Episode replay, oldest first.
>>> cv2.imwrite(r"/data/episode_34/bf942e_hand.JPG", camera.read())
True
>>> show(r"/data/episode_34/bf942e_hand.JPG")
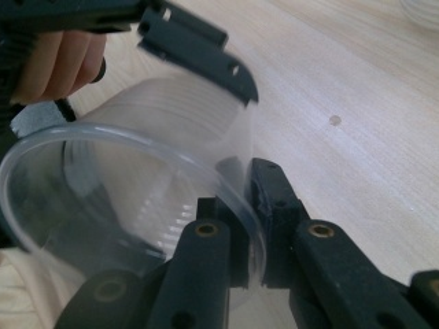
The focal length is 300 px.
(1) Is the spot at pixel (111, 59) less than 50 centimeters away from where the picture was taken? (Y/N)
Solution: Y
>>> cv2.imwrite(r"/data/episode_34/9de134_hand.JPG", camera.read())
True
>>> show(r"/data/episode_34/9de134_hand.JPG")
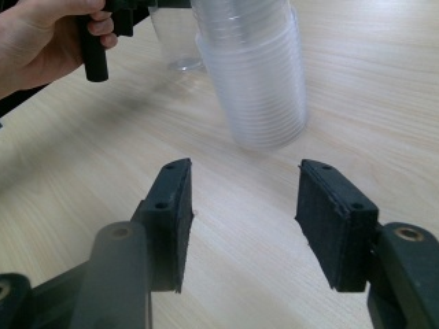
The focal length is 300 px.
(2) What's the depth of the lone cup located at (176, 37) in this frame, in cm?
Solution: Approximately 33.5 centimeters
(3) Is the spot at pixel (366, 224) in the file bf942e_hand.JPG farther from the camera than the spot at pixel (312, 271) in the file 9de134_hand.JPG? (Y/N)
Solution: N
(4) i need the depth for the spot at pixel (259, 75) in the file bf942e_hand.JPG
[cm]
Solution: Approximately 20.4 centimeters
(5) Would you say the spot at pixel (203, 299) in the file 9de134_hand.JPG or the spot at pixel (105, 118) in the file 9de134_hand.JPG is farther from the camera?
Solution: The spot at pixel (105, 118) in the file 9de134_hand.JPG
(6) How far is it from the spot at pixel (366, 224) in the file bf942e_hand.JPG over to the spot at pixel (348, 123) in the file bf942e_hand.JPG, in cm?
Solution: Approximately 5.6 centimeters
